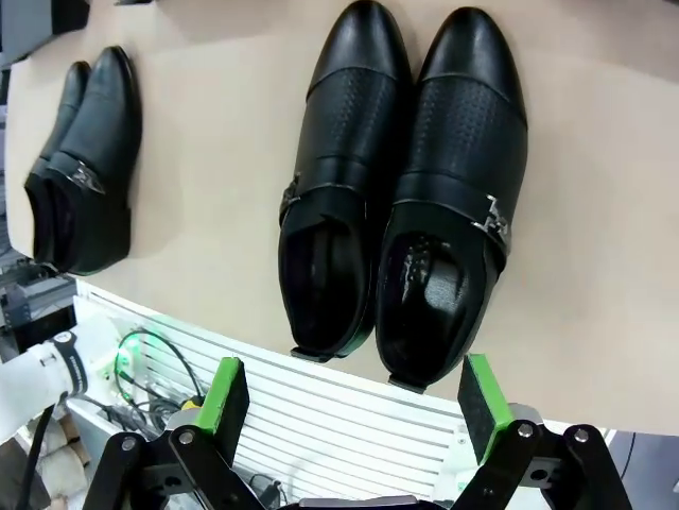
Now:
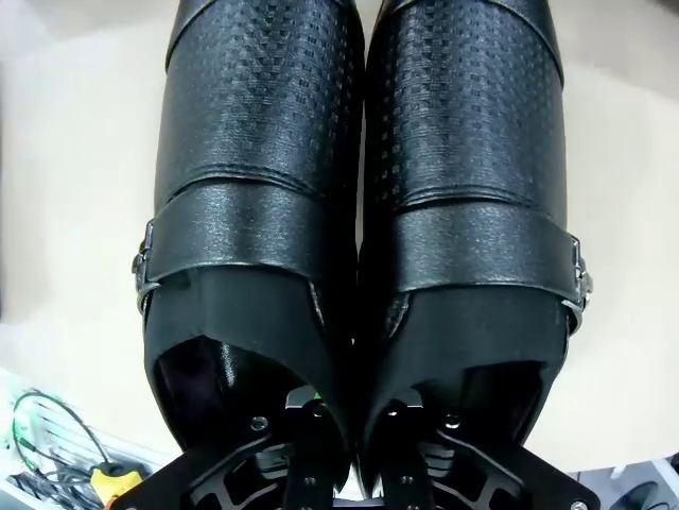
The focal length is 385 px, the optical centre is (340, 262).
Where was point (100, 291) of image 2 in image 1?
[224, 229]
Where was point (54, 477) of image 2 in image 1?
[146, 407]
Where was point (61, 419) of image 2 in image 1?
[163, 356]
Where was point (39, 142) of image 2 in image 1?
[180, 116]
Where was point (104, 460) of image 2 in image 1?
[197, 394]
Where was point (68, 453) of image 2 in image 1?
[164, 388]
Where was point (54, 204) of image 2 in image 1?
[192, 162]
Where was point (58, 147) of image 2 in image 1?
[197, 120]
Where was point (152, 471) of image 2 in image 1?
hidden
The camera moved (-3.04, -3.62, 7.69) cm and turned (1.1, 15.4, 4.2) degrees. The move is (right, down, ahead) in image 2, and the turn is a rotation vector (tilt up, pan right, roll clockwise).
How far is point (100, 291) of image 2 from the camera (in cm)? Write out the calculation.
In image 1: (224, 229)
Lens distortion: too large to triangulate
Depth ≈ 25.2 cm
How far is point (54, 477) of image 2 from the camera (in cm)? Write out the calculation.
In image 1: (146, 407)
Lens distortion: too large to triangulate
Depth ≈ 45.1 cm
